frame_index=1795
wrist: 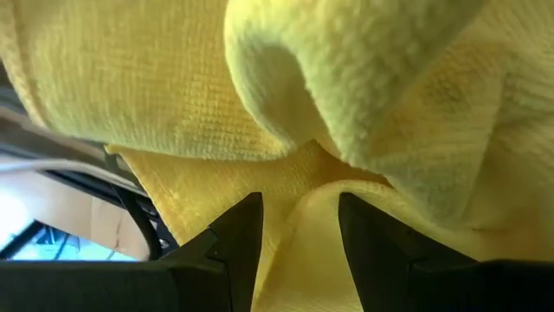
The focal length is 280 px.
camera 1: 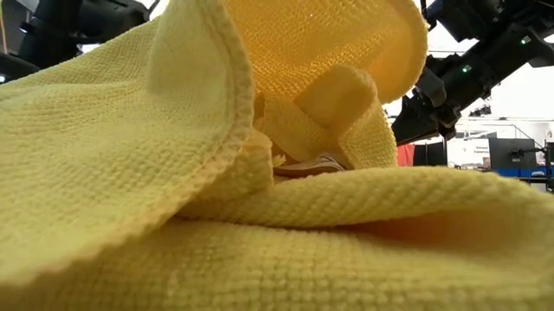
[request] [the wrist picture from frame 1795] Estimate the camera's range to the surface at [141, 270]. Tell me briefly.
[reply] 1.3 inches, roughly.
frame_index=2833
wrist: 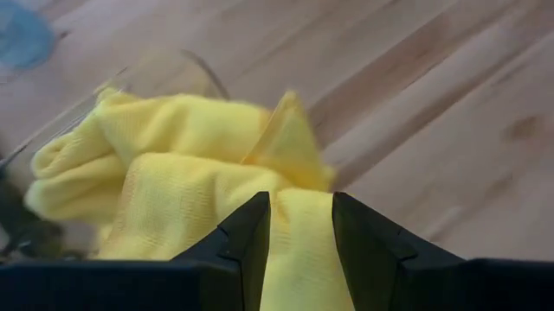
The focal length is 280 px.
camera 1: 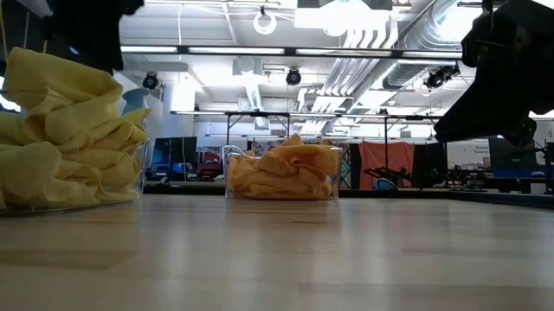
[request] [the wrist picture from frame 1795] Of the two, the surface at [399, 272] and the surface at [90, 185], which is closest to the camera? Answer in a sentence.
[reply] Pretty sure it's the surface at [399, 272].
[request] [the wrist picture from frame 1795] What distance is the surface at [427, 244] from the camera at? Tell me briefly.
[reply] Somewhere near 2.6 inches.
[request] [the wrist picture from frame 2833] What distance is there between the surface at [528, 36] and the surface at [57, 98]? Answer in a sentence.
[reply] They're about 20.2 inches apart.
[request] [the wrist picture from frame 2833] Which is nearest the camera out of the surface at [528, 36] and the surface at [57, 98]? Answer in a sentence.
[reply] The closer one is the surface at [57, 98].
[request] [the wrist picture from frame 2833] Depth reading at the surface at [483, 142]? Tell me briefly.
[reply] About 11.8 inches from the camera.
